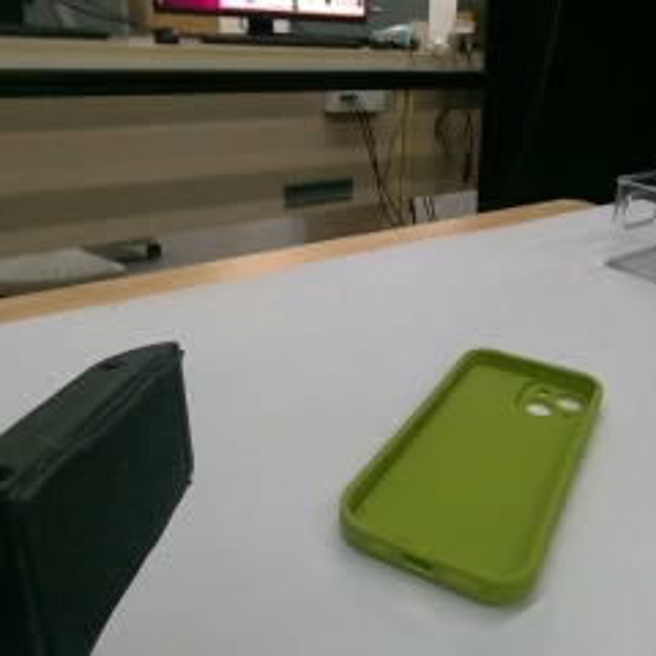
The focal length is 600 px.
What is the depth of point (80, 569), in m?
0.064
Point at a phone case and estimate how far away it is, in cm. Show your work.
Pixel: (452, 501)
Endpoints: (394, 436), (563, 499)
Size in pixels = sqrt((563 - 394)^2 + (499 - 436)^2) = 180 px
Real size ≈ 7.6 cm
Depth = focal length * real size / size in pixels = 600 * 7.6 / 180 = 25.3 cm
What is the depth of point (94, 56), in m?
1.165
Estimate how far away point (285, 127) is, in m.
1.495
